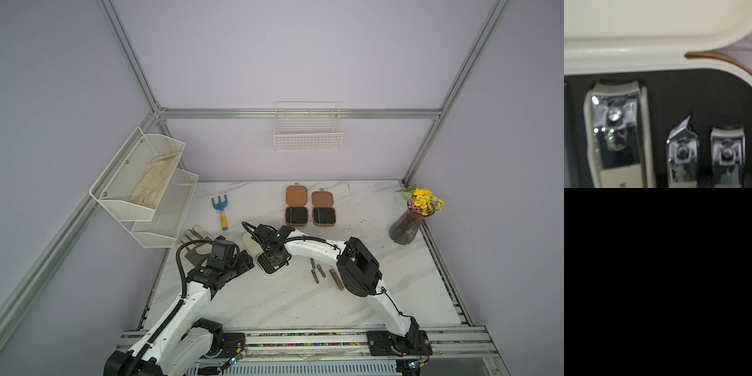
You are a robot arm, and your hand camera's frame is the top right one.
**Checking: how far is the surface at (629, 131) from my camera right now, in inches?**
Roughly 3.4in.

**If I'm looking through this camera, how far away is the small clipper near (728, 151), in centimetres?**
About 8.5cm from the camera.

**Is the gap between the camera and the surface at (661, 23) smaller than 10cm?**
yes

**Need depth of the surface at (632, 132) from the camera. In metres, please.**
0.086m, roughly.

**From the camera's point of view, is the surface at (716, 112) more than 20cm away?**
no

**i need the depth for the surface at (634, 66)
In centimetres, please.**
Its depth is about 7.9cm.

